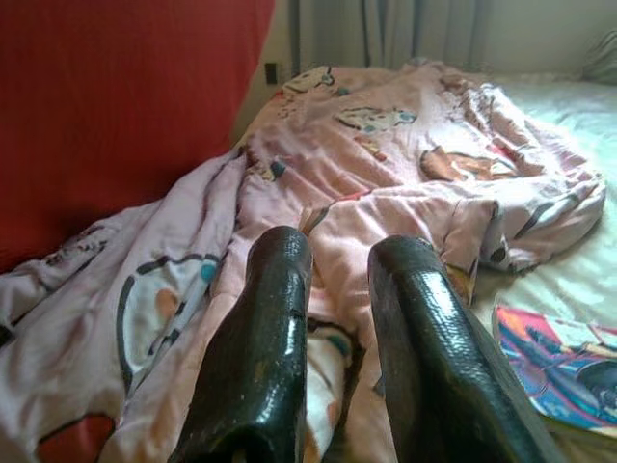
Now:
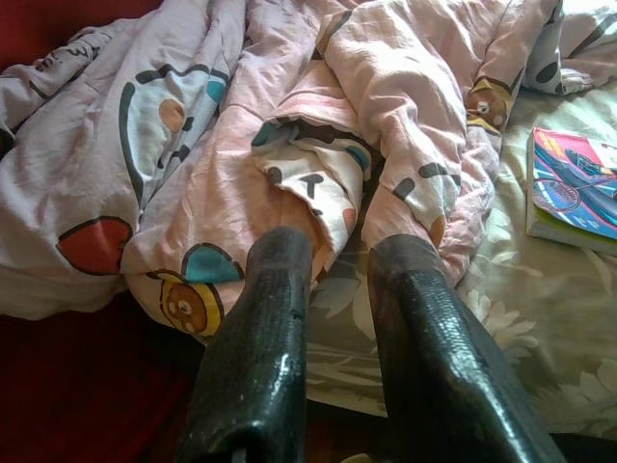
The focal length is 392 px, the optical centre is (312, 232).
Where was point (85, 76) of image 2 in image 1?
[90, 268]
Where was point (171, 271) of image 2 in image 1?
out of view
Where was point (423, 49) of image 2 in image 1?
hidden
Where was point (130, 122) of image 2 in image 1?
[127, 313]
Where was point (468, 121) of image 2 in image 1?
hidden
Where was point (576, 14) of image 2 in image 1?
[513, 206]
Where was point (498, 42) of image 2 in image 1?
[453, 236]
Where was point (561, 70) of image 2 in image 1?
[509, 252]
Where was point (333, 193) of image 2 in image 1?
[316, 387]
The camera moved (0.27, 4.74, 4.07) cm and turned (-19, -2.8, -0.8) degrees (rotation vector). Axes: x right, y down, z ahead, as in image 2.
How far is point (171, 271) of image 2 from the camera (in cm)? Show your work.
Same point in image 1: out of view, so can't triangulate
Depth by eye ≈ 32.3 cm
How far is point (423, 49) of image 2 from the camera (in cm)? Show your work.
Same point in image 1: hidden, so can't triangulate
Depth by eye ≈ 38.5 cm
